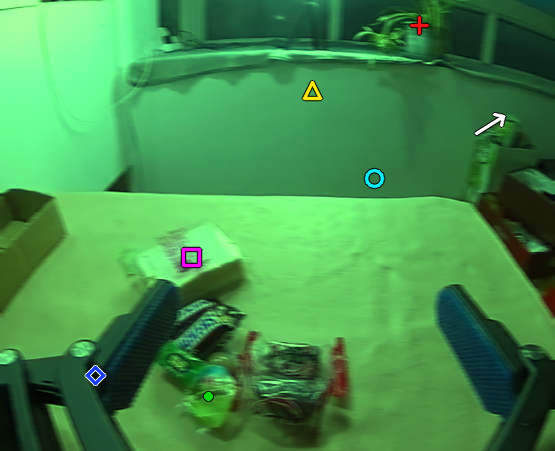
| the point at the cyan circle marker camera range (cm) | 89.7 |
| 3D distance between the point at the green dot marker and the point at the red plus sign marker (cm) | 88.4 |
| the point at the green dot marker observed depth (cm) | 20.5 |
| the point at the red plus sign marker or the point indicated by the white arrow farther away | point indicated by the white arrow |
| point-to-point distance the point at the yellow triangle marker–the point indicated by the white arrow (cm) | 62.1 |
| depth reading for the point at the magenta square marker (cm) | 32.0 |
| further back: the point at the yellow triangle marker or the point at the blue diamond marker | point at the yellow triangle marker |
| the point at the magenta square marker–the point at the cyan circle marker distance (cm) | 71.6 |
